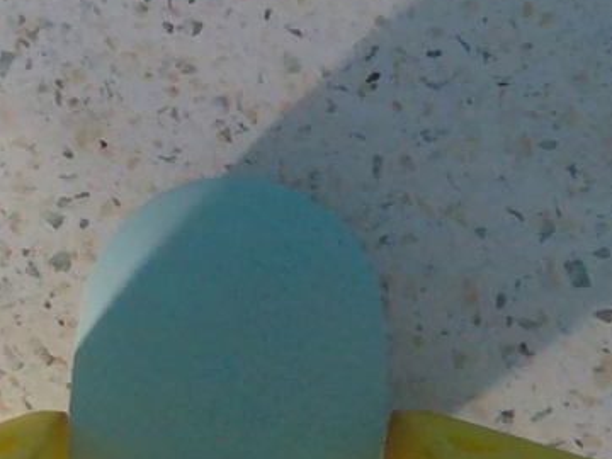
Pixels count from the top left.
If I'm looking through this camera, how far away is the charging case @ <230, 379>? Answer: Looks like 8.2cm.
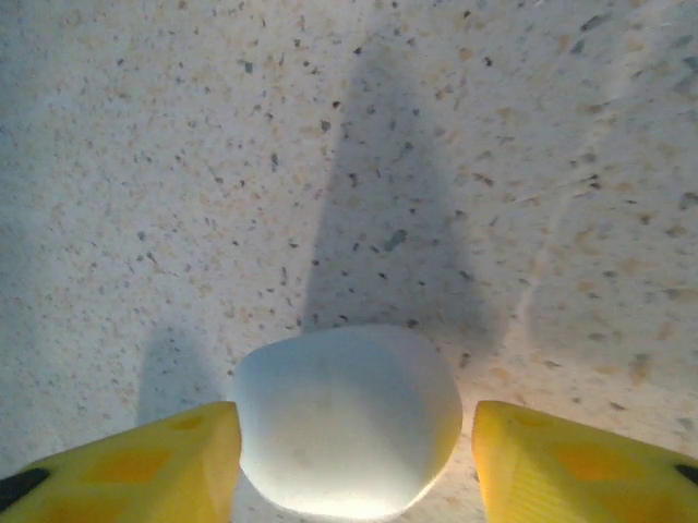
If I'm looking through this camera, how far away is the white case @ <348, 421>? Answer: Looks like 8.1cm.
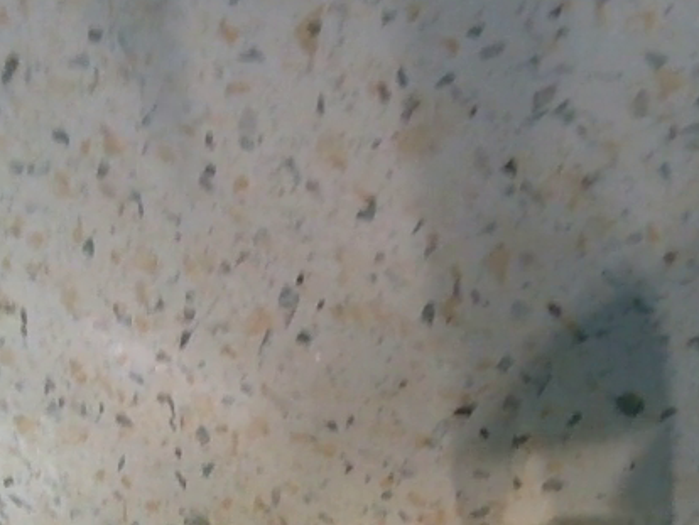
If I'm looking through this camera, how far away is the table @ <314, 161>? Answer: Looks like 9.6cm.
